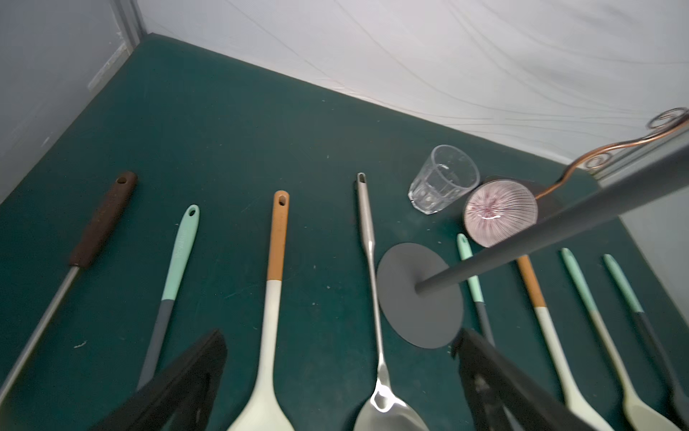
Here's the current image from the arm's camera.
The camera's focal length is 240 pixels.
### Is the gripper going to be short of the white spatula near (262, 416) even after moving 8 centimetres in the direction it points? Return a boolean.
False

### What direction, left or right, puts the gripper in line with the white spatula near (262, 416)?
Left

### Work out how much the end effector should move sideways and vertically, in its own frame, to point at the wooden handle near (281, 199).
8.7 centimetres to the left, 6.1 centimetres down

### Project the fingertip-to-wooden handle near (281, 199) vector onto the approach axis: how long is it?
25.8 centimetres

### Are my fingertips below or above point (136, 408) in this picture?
Above

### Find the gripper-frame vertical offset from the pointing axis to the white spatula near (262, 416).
18.4 centimetres down

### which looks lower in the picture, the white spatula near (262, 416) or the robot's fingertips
The white spatula near (262, 416)

